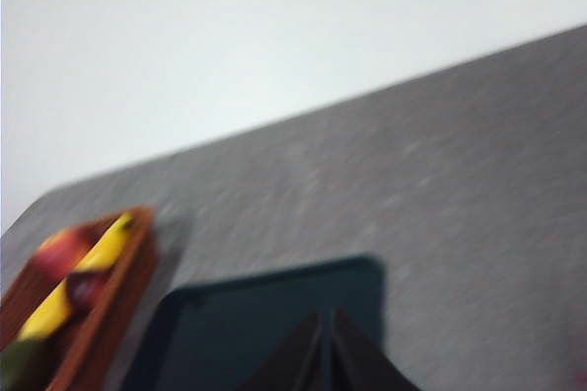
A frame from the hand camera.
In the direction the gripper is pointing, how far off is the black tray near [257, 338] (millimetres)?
about 258 mm
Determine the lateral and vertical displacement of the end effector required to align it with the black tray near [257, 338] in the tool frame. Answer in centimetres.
6 cm left, then 20 cm down
